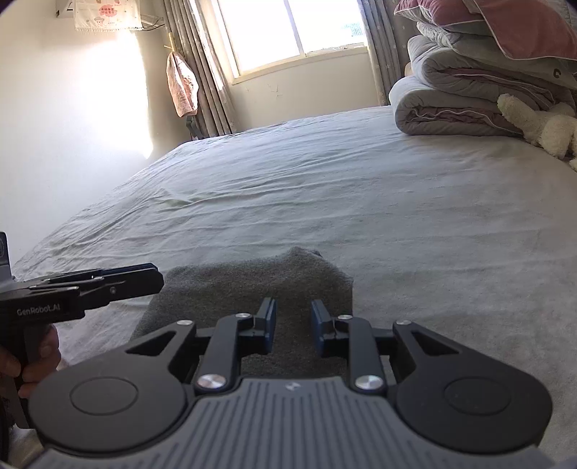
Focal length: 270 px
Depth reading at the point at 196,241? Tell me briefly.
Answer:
Approximately 390 mm.
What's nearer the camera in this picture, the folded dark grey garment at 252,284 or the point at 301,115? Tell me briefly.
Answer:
The folded dark grey garment at 252,284, by the look of it.
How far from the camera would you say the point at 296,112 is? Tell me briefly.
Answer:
The depth is 2397 mm.
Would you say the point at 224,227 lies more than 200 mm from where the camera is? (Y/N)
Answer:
Y
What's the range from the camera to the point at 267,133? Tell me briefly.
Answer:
The depth is 1234 mm.
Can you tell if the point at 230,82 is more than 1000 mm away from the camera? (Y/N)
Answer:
Y
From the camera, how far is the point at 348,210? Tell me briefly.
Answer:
The depth is 357 mm.
